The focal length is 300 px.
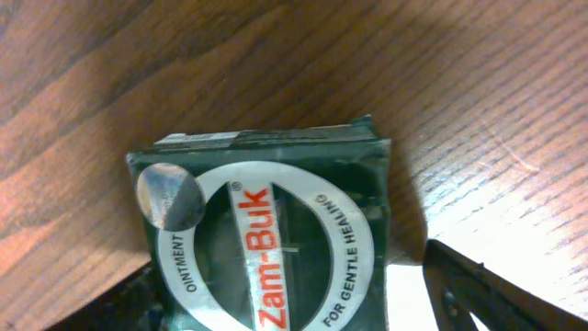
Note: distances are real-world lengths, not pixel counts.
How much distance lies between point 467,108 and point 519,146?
0.066 feet

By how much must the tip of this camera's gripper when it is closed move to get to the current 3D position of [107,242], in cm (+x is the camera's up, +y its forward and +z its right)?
(0.6, 1.3, -6.7)

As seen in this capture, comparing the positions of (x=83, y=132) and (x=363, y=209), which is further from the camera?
(x=83, y=132)

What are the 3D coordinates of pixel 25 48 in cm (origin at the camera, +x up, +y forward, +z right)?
(3.6, 9.1, -8.2)

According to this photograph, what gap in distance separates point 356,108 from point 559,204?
7.0 centimetres

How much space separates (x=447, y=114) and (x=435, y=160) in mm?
14

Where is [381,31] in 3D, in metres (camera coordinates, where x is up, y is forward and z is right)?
(0.037, 0.082, 0.025)

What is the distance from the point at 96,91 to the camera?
0.093m

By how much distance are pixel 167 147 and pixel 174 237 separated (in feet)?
0.076

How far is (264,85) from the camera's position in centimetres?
8.9

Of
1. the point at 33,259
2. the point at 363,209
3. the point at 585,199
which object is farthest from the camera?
the point at 33,259

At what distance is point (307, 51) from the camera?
8.5 cm

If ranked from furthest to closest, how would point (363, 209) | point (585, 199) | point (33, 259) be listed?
point (33, 259) > point (585, 199) > point (363, 209)

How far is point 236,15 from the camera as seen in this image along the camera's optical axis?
0.084 m

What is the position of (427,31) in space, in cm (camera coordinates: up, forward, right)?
(3.6, 8.2, 3.8)

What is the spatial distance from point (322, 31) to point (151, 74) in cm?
5.3

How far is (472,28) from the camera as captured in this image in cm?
8.0

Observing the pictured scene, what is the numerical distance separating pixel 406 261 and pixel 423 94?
0.055 metres

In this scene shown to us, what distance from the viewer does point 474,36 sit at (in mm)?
81

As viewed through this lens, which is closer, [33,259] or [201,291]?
[201,291]

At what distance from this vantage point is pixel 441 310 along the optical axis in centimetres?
8.4

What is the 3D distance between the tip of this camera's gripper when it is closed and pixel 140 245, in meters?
0.057

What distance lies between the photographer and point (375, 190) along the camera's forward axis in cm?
6.9

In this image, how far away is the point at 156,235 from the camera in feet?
0.250

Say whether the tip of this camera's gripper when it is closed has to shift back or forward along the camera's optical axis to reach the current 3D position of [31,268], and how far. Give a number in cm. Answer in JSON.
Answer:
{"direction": "forward", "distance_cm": 2.0}

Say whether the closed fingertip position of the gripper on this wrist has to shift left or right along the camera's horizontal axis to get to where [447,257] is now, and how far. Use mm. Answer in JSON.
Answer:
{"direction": "right", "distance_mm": 43}
